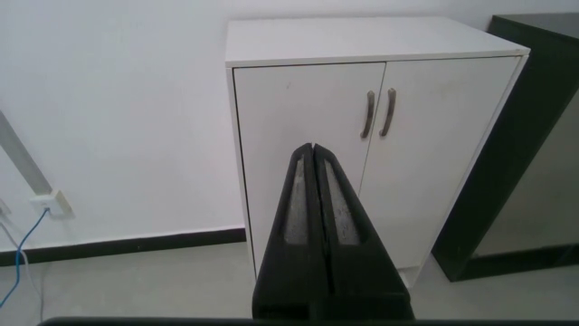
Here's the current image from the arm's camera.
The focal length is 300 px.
[request] Is the camera more than 30 cm away from the spot at pixel (55,133)? Answer yes or no.
[reply] yes
[request] From where the camera stands, is the spot at pixel (557,56) or the spot at pixel (160,310) closer?
[reply] spot at pixel (557,56)
[request] Which object lies further away from the lens, the spot at pixel (82,206) or the spot at pixel (201,107)?
[reply] spot at pixel (82,206)
[request] The spot at pixel (559,110) is how far from the camera? Measure in cm.
[reply] 56.9
